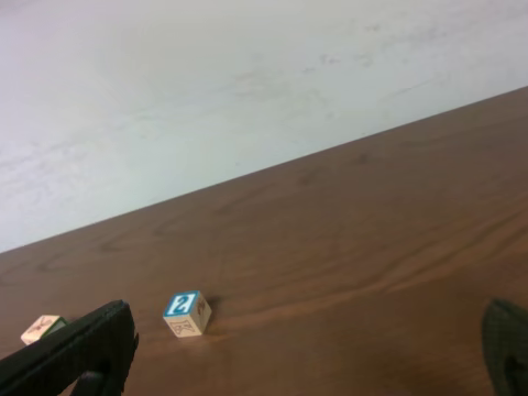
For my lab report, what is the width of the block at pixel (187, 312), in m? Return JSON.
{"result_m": 0.042}
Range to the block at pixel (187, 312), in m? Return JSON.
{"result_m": 0.327}
